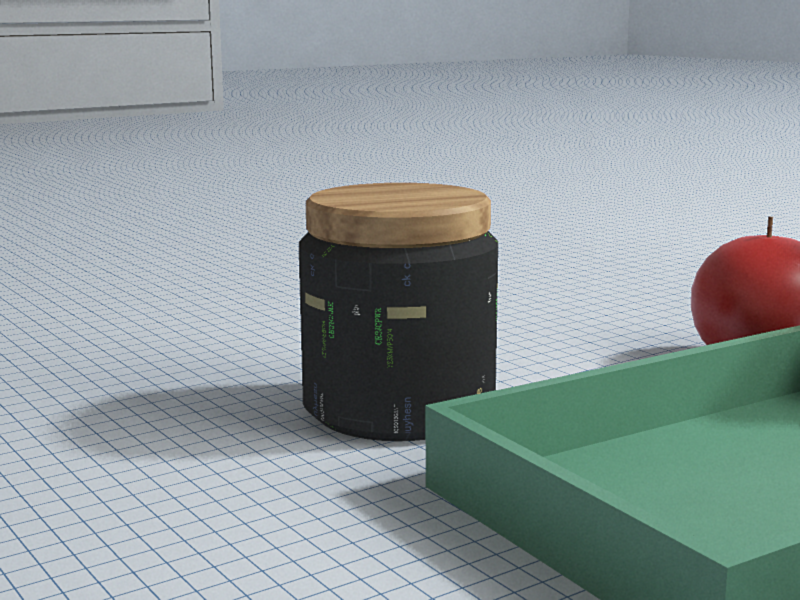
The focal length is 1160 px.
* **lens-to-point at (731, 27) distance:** 349 centimeters.
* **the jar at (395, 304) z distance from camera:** 46 centimeters.
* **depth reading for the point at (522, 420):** 45 centimeters.
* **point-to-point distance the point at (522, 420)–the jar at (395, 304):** 7 centimeters.
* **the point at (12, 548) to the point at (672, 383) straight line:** 27 centimeters.
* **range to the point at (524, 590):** 36 centimeters.
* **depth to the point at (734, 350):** 51 centimeters.
